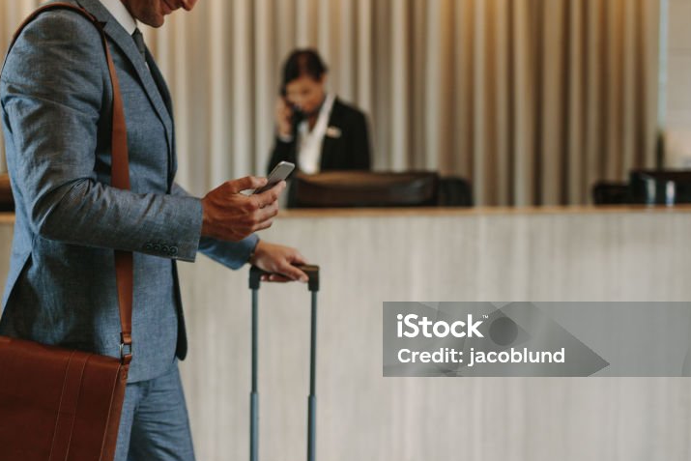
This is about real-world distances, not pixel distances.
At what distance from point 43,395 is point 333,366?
1.53 meters

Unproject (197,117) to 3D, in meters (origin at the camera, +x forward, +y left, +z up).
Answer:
(5.98, 0.90, 0.69)

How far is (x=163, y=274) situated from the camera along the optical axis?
1.63m

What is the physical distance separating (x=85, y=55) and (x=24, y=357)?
45 cm

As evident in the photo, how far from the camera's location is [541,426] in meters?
3.06

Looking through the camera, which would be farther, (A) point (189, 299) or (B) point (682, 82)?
(B) point (682, 82)

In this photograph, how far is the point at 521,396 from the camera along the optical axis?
9.94 ft

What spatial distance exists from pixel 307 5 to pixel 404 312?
355cm

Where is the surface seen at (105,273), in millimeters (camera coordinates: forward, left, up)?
(1508, 369, -66)

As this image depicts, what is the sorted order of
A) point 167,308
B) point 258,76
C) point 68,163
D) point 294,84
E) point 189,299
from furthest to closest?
point 258,76
point 294,84
point 189,299
point 167,308
point 68,163

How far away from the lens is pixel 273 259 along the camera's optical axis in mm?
1854

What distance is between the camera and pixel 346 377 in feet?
9.54

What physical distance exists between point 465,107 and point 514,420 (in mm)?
3568

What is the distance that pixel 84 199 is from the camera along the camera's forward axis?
4.45 ft

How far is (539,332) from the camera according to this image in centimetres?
299

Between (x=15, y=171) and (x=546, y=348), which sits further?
(x=546, y=348)

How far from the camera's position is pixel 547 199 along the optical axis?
652cm

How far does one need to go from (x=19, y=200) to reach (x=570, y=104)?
541 cm

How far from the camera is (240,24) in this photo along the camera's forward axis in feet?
19.5

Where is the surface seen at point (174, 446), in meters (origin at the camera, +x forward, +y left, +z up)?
(1.71, 0.30, -0.38)

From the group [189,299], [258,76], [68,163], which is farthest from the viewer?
[258,76]

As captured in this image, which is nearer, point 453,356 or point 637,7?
point 453,356

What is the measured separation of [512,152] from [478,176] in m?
0.29
